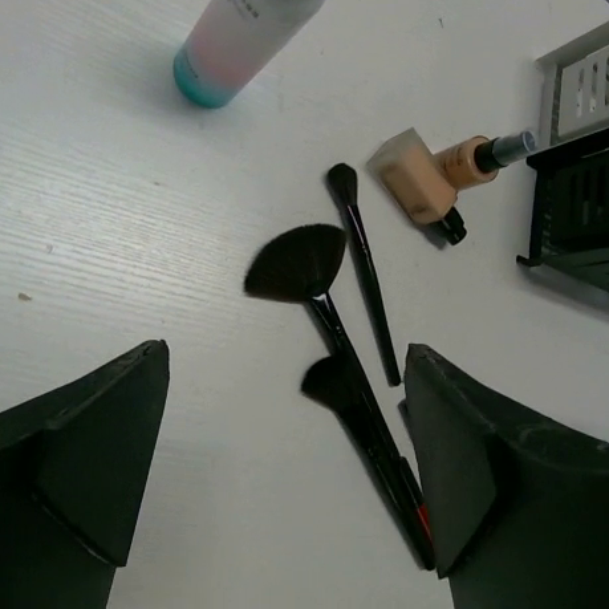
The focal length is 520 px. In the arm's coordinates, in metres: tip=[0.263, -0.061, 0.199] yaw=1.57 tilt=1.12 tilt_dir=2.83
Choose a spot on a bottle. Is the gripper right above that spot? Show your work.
Bottle: pixel (258, 11)
Going straight down, the gripper lands at: (128, 361)
Error right in the image ~ 0.024 m
Error up in the image ~ 0.164 m
Image right, in the arm's axes = (cos(yaw), sin(yaw)) = (cos(1.57), sin(1.57)) = (0.001, 1.000)
Image up, in the arm's axes = (-sin(yaw), cos(yaw)) = (-1.000, 0.001)
Move = error right * image right + error up * image up = 0.024 * (0.001, 1.000) + 0.164 * (-1.000, 0.001) = (-0.164, 0.024) m
New position = tip + move = (0.263, -0.061) + (-0.164, 0.024) = (0.099, -0.037) m
Distance to move = sqrt((-0.164)**2 + 0.024**2) = 0.166 m
Lined up (within 0.02 m)? 0.166 >= 0.02, so no
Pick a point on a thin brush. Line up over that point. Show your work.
Thin brush: pixel (341, 178)
Going straight down, the gripper lands at: (128, 361)
Error right in the image ~ 0.141 m
Error up in the image ~ 0.134 m
Image right, in the arm's axes = (cos(yaw), sin(yaw)) = (cos(1.57), sin(1.57)) = (0.001, 1.000)
Image up, in the arm's axes = (-sin(yaw), cos(yaw)) = (-1.000, 0.001)
Move = error right * image right + error up * image up = 0.141 * (0.001, 1.000) + 0.134 * (-1.000, 0.001) = (-0.134, 0.141) m
New position = tip + move = (0.263, -0.061) + (-0.134, 0.141) = (0.129, 0.080) m
Distance to move = sqrt((-0.134)**2 + 0.141**2) = 0.195 m
Lined up already (within 0.02 m)? 0.195 >= 0.02, so no
